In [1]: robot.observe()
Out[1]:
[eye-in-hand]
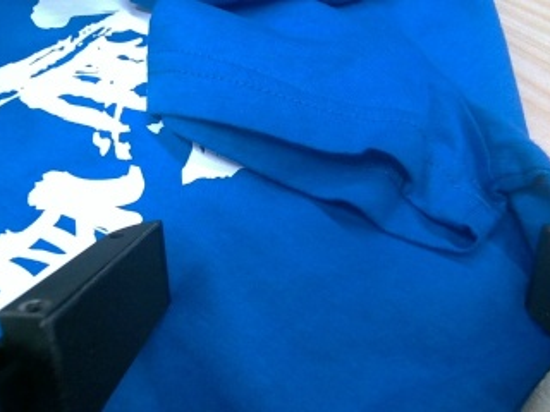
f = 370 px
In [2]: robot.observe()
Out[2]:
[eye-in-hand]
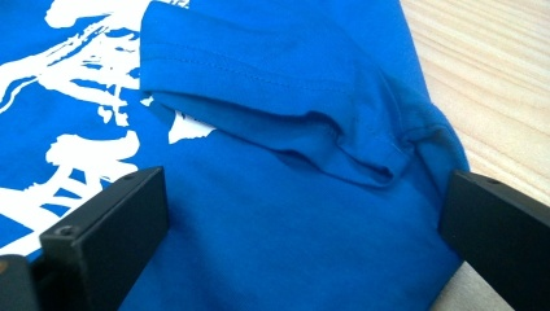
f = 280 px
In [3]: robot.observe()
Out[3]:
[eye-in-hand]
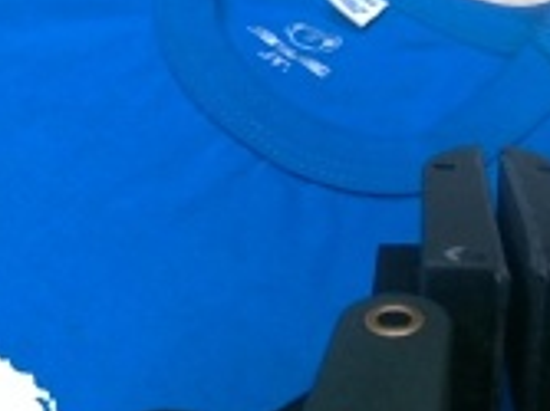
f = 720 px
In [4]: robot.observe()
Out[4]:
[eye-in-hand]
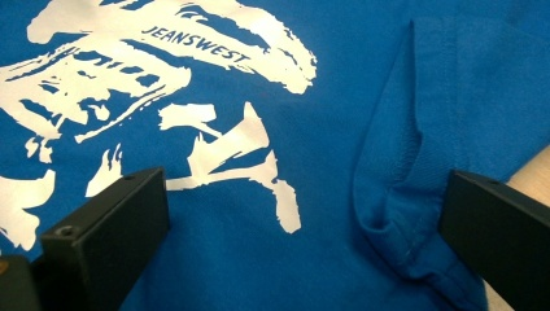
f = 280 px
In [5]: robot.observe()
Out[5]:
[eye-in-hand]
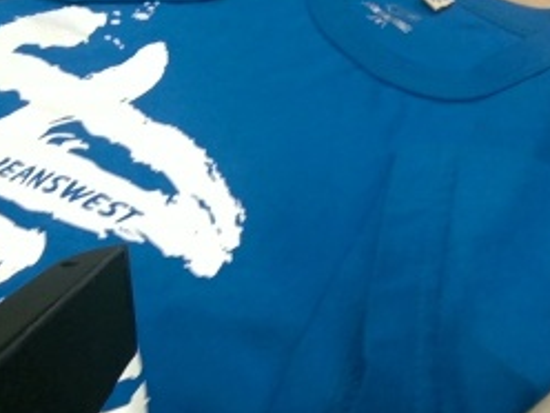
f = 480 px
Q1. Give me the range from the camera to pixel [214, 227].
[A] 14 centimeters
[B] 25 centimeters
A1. A

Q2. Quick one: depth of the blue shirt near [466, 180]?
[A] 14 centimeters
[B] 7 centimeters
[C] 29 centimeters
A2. A

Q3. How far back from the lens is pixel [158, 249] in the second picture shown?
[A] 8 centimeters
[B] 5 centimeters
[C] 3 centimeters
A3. A

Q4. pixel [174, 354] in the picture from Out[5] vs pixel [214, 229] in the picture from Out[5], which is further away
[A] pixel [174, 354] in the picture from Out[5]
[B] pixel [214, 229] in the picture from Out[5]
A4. B

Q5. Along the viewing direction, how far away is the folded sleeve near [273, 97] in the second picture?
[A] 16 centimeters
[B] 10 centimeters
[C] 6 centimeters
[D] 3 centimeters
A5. B

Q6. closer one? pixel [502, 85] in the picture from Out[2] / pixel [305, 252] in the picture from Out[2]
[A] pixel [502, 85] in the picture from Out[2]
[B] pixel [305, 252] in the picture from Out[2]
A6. B

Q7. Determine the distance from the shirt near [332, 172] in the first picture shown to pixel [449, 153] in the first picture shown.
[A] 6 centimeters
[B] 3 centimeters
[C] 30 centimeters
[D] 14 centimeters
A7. B

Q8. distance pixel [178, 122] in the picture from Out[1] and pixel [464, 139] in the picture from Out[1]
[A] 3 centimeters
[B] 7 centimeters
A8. B

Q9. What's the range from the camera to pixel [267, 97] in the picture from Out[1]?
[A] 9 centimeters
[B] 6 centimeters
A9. A

